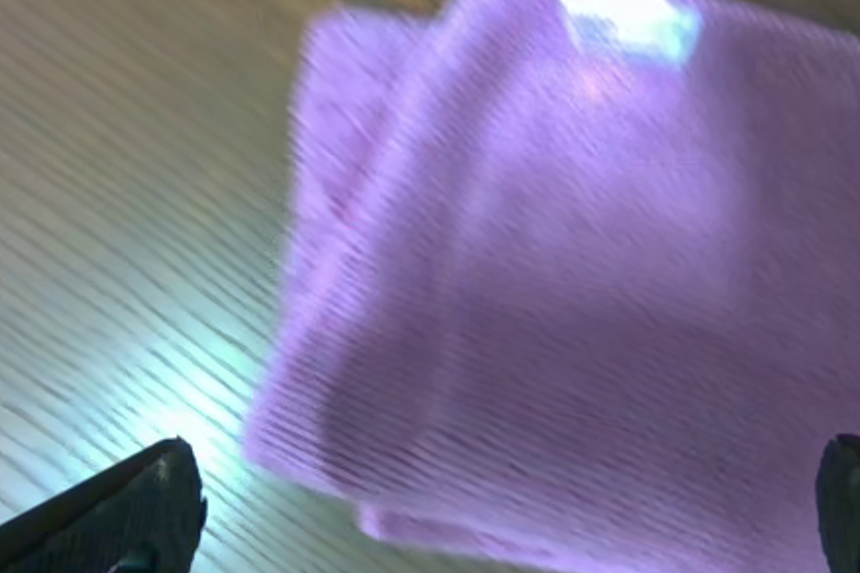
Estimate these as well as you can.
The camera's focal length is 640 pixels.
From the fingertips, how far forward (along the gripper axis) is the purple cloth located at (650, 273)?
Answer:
6.8 centimetres
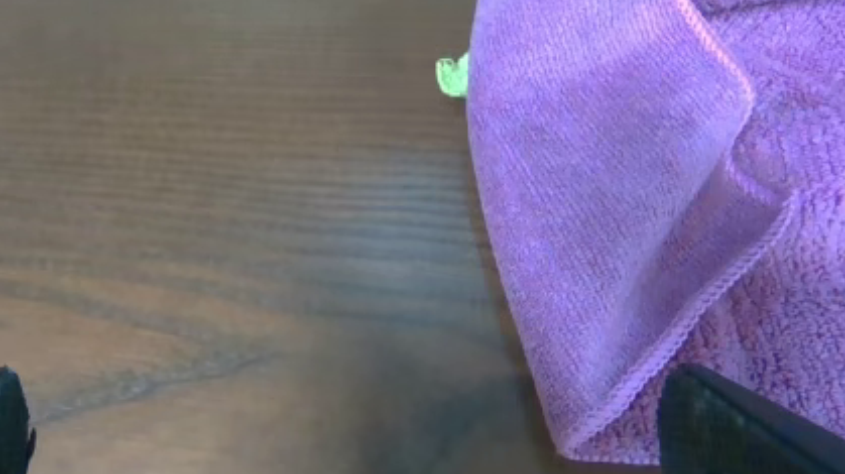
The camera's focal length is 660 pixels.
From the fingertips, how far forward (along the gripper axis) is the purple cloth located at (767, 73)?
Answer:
13.6 centimetres
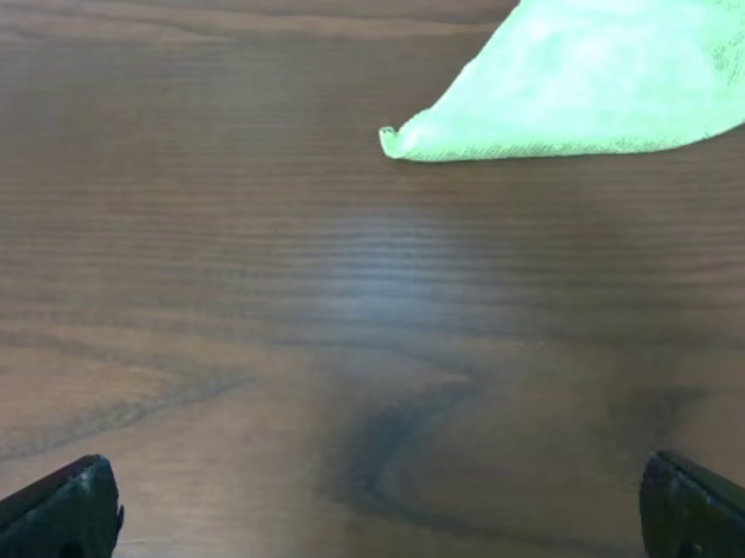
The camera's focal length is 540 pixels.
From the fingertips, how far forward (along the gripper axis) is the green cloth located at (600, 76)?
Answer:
18.1 centimetres
